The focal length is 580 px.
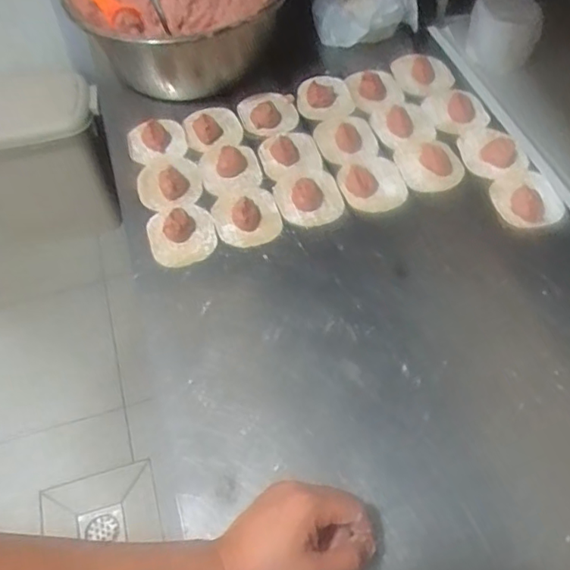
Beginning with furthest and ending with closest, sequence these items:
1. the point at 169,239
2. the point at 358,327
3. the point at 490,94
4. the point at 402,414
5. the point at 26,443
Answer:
the point at 26,443 > the point at 490,94 > the point at 169,239 > the point at 358,327 > the point at 402,414

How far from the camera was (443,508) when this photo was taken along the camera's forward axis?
1.539 feet

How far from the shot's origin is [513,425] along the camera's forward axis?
507 mm

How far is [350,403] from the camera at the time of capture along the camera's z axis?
1.721 ft

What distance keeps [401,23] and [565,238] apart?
1.257 feet

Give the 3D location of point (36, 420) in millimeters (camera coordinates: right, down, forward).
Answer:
(-622, 338, 1443)

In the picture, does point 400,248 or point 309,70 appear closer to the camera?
point 400,248

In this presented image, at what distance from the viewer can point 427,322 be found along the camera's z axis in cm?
56.9

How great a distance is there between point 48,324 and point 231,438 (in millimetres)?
1254

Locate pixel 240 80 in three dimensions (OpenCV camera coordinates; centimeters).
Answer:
(-5.7, -26.2, 74.2)

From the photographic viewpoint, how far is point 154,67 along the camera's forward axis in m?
0.710

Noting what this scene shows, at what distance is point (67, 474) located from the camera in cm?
135.9

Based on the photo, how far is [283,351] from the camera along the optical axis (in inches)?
22.08

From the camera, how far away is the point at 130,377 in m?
1.418

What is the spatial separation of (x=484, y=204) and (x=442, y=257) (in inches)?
3.41

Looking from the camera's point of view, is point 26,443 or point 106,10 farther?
point 26,443

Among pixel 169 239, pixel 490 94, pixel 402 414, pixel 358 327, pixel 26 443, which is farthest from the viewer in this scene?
pixel 26 443

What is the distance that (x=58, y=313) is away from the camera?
5.341 ft

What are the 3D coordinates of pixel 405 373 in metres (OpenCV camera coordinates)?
(0.112, 0.082, 0.537)

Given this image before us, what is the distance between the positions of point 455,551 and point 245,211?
1.266 ft

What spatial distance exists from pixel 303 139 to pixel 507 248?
0.907ft

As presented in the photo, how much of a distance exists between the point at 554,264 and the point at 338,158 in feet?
0.893
